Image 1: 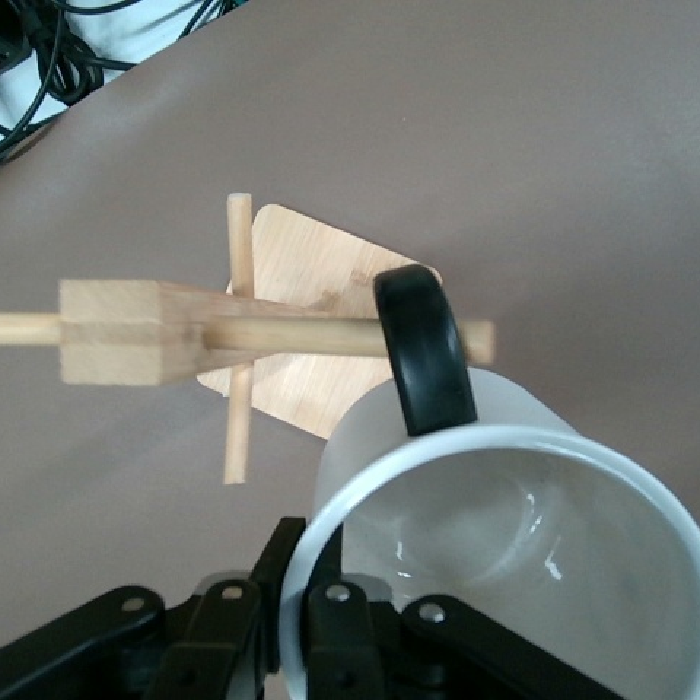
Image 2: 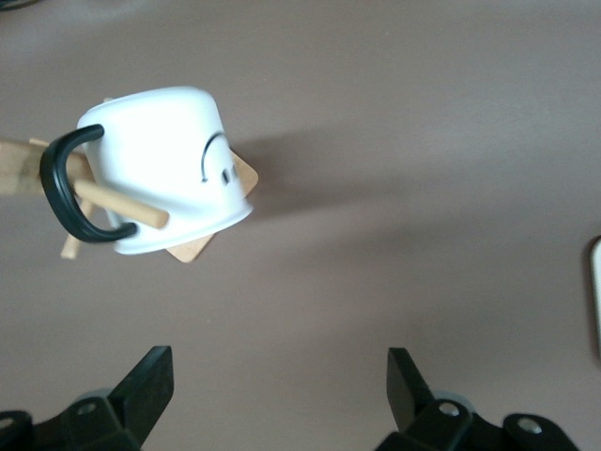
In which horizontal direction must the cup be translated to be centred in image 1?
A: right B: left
B
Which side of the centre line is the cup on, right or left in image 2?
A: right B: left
B
